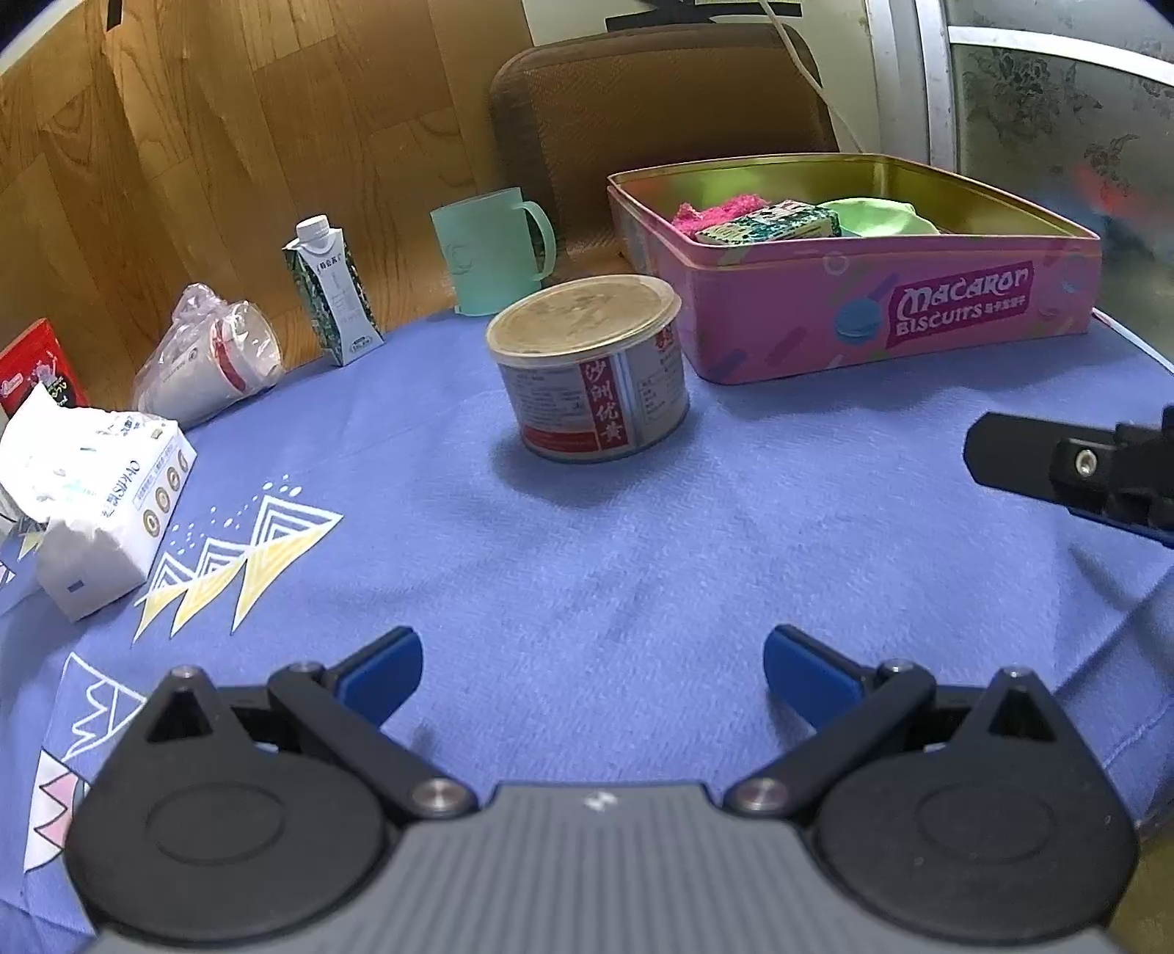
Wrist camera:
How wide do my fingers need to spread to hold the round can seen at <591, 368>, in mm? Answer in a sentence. The physical width of the round can seen at <591, 368> comes out to 77 millimetres.
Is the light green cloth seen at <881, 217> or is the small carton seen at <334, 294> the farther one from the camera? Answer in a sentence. Seen from the camera, of the light green cloth seen at <881, 217> and the small carton seen at <334, 294> the further one is the small carton.
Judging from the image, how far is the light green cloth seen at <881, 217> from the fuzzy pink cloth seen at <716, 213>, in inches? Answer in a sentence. A string stretched from the light green cloth seen at <881, 217> to the fuzzy pink cloth seen at <716, 213> would measure 4.7 inches.
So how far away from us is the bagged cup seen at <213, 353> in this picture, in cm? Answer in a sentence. Measured from the camera, the bagged cup seen at <213, 353> is 38.0 centimetres away.
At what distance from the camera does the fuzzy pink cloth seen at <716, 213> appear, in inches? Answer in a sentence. The estimated depth of the fuzzy pink cloth seen at <716, 213> from the camera is 12.9 inches.
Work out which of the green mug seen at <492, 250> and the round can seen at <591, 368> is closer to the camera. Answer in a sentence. Of the green mug seen at <492, 250> and the round can seen at <591, 368>, the lower depth value goes to the round can.
